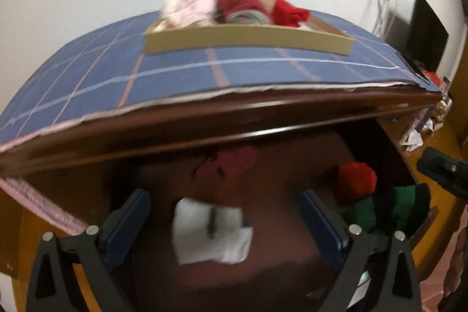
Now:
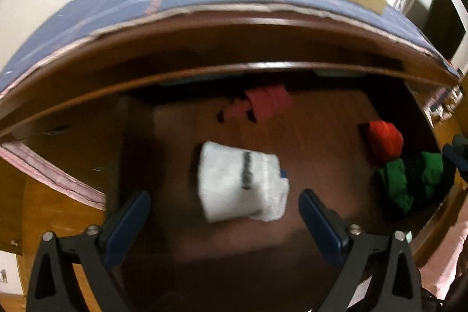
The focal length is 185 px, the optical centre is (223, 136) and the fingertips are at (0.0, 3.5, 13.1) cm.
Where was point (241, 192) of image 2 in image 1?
[208, 240]
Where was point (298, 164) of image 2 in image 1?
[263, 213]
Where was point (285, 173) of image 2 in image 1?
[249, 223]
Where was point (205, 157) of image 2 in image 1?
[178, 212]
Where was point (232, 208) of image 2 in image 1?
[201, 253]
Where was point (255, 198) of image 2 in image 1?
[220, 245]
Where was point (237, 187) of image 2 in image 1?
[205, 236]
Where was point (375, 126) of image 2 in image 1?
[344, 169]
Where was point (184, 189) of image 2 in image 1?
[160, 237]
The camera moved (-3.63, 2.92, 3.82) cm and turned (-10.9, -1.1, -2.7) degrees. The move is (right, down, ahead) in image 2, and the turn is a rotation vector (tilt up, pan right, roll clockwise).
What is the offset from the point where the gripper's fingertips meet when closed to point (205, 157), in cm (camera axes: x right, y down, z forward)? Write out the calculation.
Match in image 1: (178, 212)
Lens distortion: too large to triangulate
Depth ≈ 19.1 cm
Right of the camera = (x - centre x) * depth / focal length = (205 - 223) * 19.1 / 185 = -1.9 cm
Down from the camera = (y - centre y) * depth / focal length = (157 - 136) * 19.1 / 185 = 2.2 cm
Offset = (right, down, depth) - fingertips = (-1.9, 2.2, 19.1) - (0.0, 3.5, 13.1) = (-1.9, -1.3, 6.0) cm
Is that point where the fingertips would close? no
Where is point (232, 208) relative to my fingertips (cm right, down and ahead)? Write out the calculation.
Match in image 1: (201, 253)
Lens distortion: too large to triangulate
Depth ≈ 16.6 cm
Right of the camera ≈ 0.8 cm
Down from the camera ≈ 6.8 cm
Offset = (right, down, depth) - fingertips = (0.8, 6.8, 16.6) - (0.0, 3.5, 13.1) = (0.8, 3.3, 3.5) cm
Is that point where the fingertips would close? no
